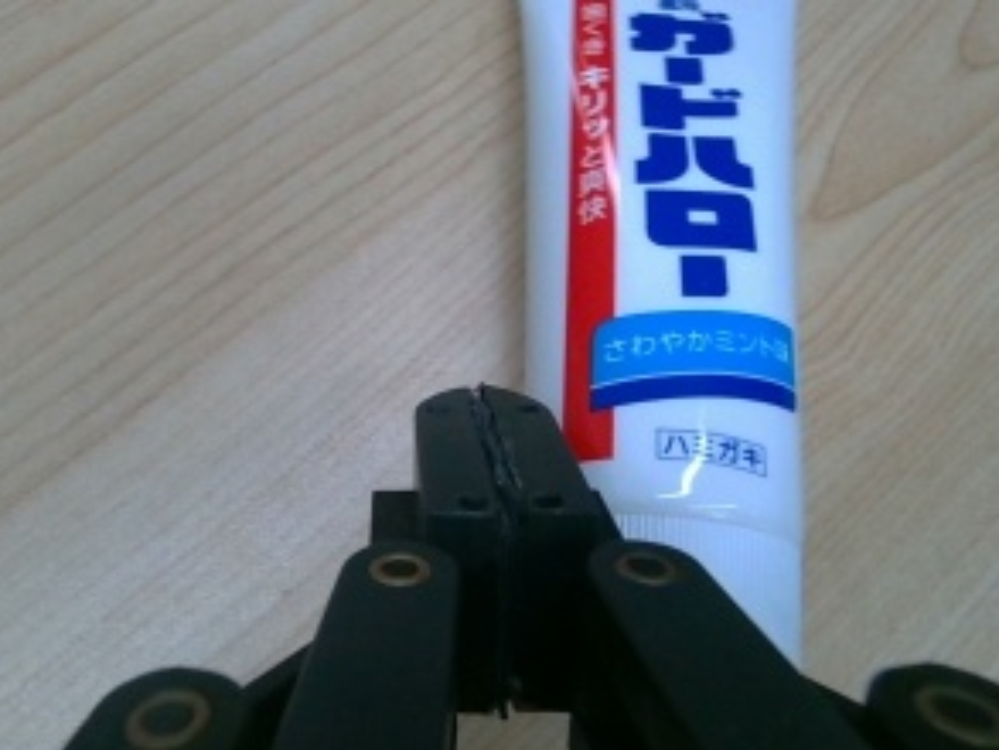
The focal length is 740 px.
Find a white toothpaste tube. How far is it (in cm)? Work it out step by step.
Location: (663, 366)
Endpoints: (528, 332), (791, 328)
Size in the image = sqrt((791 - 528)^2 + (332 - 328)^2) = 263 px
True size: about 4.1 cm
Depth = focal length * true size / size in the image = 740 * 4.1 / 263 = 11.5 cm
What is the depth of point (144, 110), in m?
0.15
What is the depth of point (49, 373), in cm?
13.6
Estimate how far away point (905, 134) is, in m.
0.16
